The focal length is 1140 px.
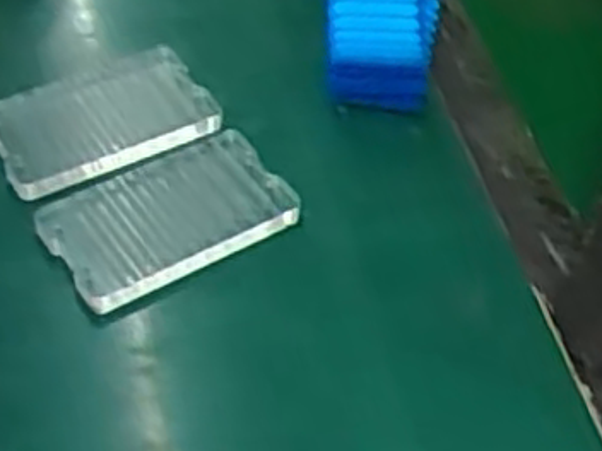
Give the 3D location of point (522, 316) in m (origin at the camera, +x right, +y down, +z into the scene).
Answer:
(0.108, 0.045, 0.563)

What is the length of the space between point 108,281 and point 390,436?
0.503 feet

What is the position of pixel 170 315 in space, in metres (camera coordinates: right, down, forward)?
(-0.064, 0.044, 0.557)

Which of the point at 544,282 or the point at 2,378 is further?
the point at 544,282

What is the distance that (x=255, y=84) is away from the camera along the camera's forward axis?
0.659 meters

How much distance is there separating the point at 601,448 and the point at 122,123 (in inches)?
11.55

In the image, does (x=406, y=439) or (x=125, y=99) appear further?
(x=125, y=99)

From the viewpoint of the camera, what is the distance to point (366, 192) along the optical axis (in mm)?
610

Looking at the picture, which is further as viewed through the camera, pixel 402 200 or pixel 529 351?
pixel 402 200

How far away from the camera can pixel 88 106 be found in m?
0.623

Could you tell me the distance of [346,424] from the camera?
0.519 metres

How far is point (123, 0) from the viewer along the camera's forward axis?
0.725 metres

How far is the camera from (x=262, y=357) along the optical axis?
21.26 inches

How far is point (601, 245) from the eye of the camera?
508 mm

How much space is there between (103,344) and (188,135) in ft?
0.451

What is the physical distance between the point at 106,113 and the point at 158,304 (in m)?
0.124

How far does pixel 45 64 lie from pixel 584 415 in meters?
0.383

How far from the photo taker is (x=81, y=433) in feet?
1.632

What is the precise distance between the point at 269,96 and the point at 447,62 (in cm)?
11.3

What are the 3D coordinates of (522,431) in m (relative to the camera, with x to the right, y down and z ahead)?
(0.100, 0.093, 0.522)

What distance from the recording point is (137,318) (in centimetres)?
55.2
